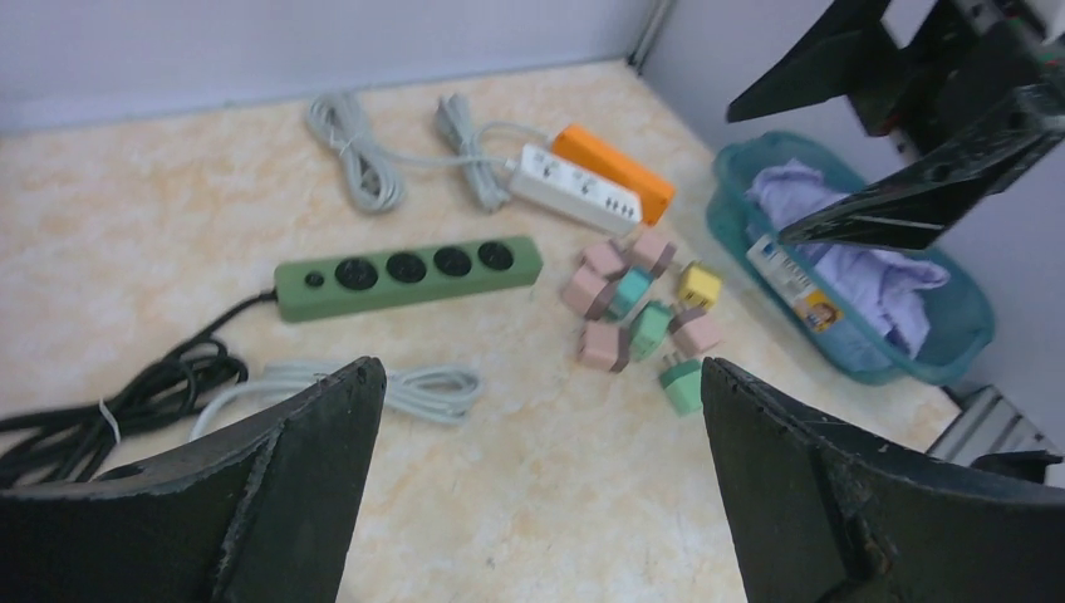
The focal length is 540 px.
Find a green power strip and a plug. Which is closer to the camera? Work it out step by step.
Green power strip: pixel (361, 283), depth: about 47.6 cm
Plug: pixel (553, 182), depth: about 59.4 cm
Comparison: 47.6 < 59.4
Answer: green power strip
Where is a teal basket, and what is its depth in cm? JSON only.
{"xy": [874, 363], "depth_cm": 60.1}
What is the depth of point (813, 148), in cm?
75.7
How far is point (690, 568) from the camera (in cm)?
45.0
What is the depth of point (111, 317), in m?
0.425
